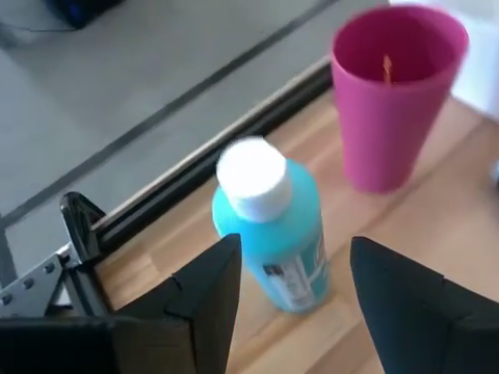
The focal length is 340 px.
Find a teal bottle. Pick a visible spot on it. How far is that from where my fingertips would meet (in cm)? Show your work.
Where the fingertips would meet: pixel (297, 249), depth: about 11.0 cm
Teal bottle: pixel (271, 234), depth: about 14.2 cm
Ahead = object depth - fingertip depth = 14.2 - 11.0 = 3.2 cm
Right of the fingertips: about -0.8 cm
Down from the fingertips: about -0.1 cm
Distance = sqrt(ahead^2 + right^2 + down^2) = sqrt(3.2^2 + (-0.8)^2 + (-0.1)^2) = 3.3 cm
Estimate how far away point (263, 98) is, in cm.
155.0
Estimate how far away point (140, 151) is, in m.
1.536
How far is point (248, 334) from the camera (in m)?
0.252
